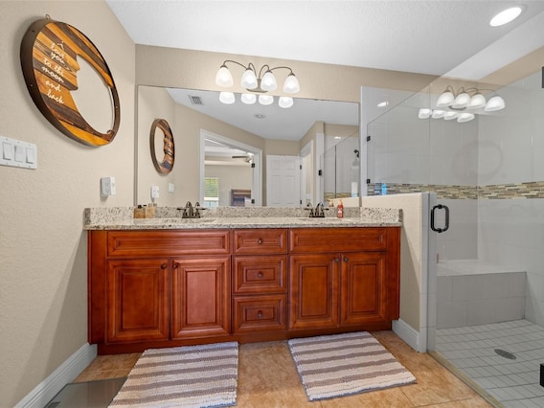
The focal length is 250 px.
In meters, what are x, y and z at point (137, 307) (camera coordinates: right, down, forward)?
(-0.82, 0.64, 1.55)

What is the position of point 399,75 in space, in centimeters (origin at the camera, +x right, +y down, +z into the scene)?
(124, -125, 240)

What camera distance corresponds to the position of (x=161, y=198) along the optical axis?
84.4 inches

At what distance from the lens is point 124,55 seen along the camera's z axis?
192cm

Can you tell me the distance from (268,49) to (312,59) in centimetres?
42

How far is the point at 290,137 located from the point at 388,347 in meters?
1.80

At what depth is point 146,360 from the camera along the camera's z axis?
59.4 inches

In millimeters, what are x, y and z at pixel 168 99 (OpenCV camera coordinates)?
(-878, -890, 2142)

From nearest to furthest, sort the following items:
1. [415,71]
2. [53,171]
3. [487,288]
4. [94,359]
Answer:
[53,171] → [94,359] → [487,288] → [415,71]

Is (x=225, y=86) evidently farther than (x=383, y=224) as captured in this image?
Yes

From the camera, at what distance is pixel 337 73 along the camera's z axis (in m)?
2.33

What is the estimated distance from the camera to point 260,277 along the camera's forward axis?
1671 mm

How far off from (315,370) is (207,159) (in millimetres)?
1747

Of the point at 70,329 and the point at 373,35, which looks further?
the point at 373,35

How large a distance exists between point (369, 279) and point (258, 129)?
1.53 meters

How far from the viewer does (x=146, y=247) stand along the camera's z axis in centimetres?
156

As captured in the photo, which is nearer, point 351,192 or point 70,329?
point 70,329

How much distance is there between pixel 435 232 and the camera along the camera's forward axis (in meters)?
1.63

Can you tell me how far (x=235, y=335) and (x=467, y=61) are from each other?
2.97 meters

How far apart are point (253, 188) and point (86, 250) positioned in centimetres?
127

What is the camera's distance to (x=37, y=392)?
1.14 meters

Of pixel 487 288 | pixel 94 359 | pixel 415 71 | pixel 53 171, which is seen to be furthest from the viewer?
pixel 415 71

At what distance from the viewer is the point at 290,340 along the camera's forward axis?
174 cm
